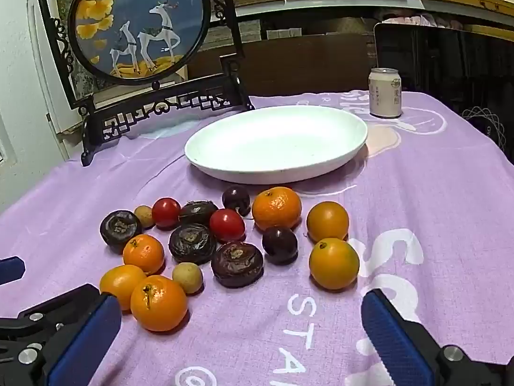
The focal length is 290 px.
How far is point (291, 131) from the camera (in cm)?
45.9
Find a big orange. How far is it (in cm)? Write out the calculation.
Pixel: (276, 205)
Endpoints: (251, 210), (301, 206)
Apparent span = sqrt((301 - 251)^2 + (210 - 206)^2) = 50 px
True span: about 4.5 cm
Distance from the camera = focal length * true span / apparent span = 290 * 4.5 / 50 = 26.1 cm
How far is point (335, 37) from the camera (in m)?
1.02
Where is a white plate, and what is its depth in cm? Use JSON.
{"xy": [294, 141], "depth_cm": 42.5}
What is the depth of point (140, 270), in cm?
21.8
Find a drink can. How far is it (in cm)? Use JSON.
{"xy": [384, 79], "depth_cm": 44.2}
